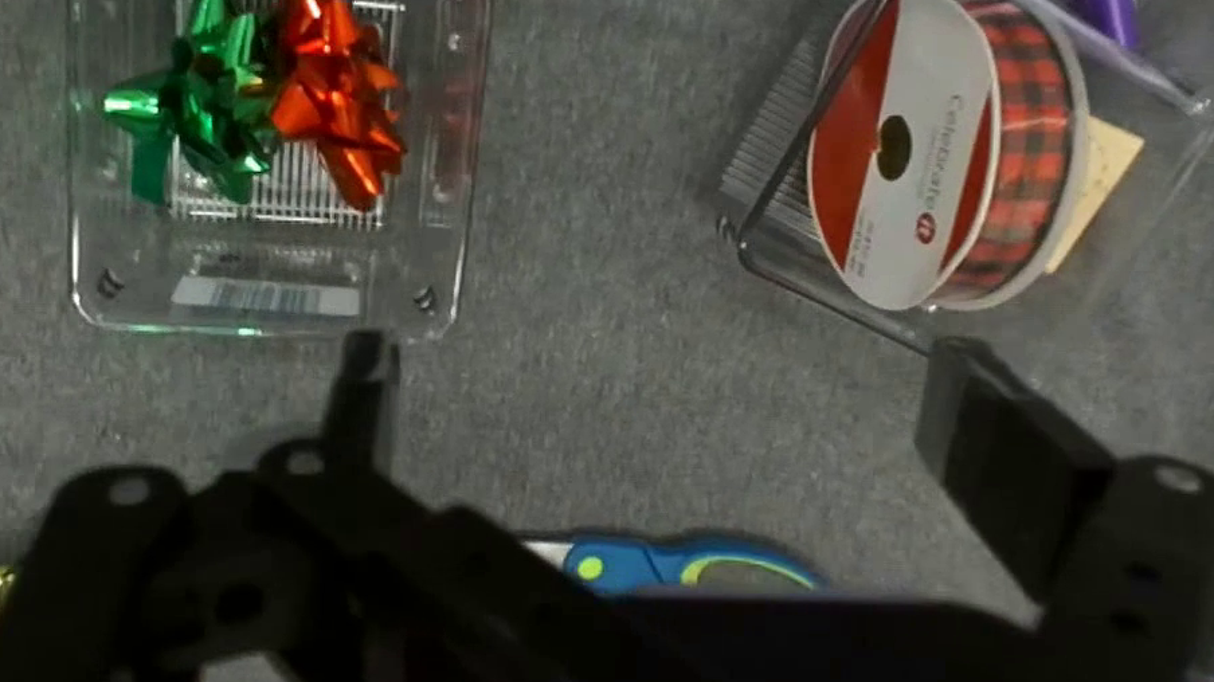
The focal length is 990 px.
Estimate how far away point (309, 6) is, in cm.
26.7
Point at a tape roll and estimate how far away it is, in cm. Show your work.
Position in the image: (948, 144)
Edges: (871, 304), (1032, 16)
Apparent size = sqrt((1032 - 871)^2 + (304 - 16)^2) = 330 px
Physical size ≈ 9.3 cm
Distance = focal length * physical size / apparent size = 990 * 9.3 / 330 = 27.9 cm
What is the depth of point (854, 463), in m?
0.399
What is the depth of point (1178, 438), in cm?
42.0
